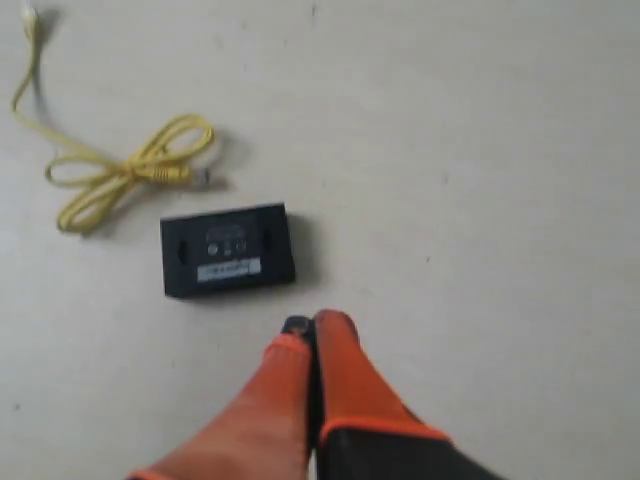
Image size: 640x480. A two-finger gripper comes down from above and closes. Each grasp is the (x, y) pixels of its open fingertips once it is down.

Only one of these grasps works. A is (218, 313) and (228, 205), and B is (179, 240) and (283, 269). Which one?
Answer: A

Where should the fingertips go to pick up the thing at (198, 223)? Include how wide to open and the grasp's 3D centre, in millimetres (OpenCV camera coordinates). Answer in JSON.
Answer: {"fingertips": [[226, 204], [236, 309]], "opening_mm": 74, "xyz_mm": [-59, 23, 333]}

